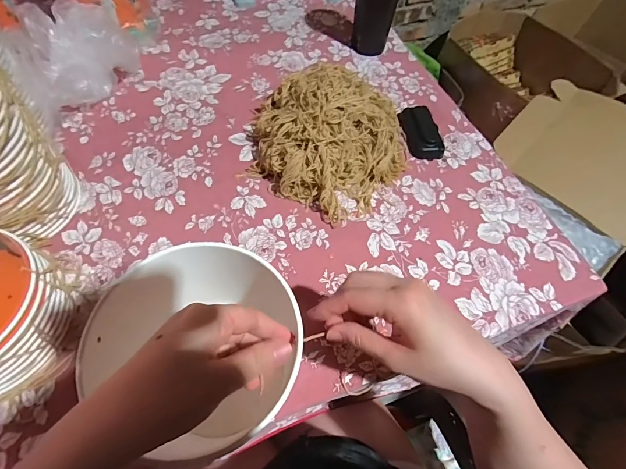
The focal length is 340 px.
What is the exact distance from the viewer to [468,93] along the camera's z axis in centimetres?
117.6

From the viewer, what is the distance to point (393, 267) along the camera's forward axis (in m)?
0.448

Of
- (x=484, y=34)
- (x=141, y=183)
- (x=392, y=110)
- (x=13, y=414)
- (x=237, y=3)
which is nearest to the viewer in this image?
(x=13, y=414)

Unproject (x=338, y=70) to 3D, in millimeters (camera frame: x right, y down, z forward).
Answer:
(37, -242, 511)

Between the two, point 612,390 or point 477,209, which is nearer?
point 477,209

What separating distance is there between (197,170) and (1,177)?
0.741ft

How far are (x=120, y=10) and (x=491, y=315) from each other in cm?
78.6

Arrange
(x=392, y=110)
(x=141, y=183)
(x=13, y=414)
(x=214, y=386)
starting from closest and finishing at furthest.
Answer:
(x=214, y=386) → (x=13, y=414) → (x=141, y=183) → (x=392, y=110)

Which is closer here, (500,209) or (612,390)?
(500,209)

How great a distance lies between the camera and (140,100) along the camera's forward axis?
0.583 meters

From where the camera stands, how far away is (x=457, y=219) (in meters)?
0.495

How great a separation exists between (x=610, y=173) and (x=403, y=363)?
102.6 centimetres

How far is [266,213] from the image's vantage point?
1.585ft

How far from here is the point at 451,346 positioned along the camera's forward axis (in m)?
0.248

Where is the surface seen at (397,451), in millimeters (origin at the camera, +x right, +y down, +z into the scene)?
(130, 336, 522)

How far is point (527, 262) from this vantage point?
461 mm

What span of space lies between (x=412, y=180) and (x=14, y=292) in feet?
1.641

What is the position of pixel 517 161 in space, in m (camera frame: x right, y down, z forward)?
(0.650, -0.231, 1.102)

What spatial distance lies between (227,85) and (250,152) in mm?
174

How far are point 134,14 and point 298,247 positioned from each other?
56.9 centimetres

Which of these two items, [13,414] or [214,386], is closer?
[214,386]

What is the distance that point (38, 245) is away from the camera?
42.5 centimetres

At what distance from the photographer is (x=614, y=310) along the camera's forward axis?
796mm
